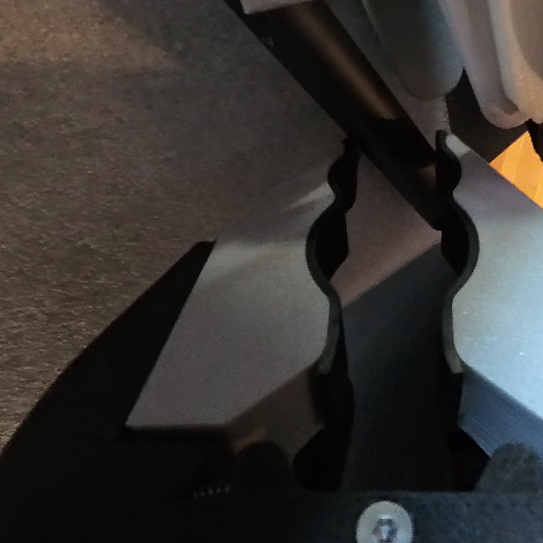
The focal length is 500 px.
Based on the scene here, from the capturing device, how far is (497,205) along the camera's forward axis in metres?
0.094

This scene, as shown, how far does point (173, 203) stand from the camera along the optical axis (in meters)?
0.132

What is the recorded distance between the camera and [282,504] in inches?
2.31

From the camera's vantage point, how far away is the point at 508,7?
0.090 meters

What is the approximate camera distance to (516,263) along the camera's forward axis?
0.081m

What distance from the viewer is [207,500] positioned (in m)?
0.061

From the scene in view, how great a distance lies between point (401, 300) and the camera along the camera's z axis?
0.182m

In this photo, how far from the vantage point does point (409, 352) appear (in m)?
0.190

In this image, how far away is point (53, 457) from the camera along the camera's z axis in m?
0.075
